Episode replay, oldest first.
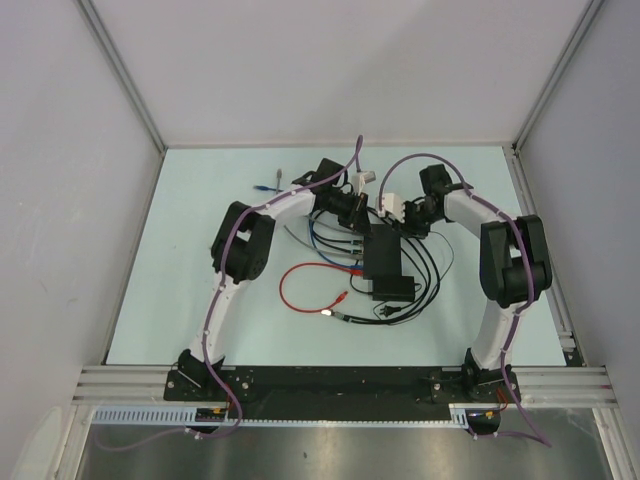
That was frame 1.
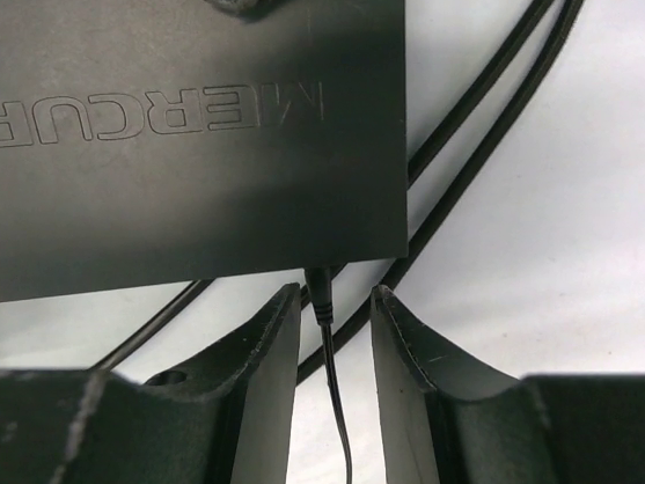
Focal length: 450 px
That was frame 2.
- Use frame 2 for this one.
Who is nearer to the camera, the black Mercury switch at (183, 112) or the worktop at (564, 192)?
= black Mercury switch
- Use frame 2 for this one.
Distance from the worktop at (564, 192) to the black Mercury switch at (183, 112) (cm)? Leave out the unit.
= 15.4
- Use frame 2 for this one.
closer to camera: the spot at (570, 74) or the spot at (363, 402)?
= spot at (570, 74)
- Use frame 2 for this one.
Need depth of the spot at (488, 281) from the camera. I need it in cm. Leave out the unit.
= 19.3
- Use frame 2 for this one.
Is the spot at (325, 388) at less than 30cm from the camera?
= Yes
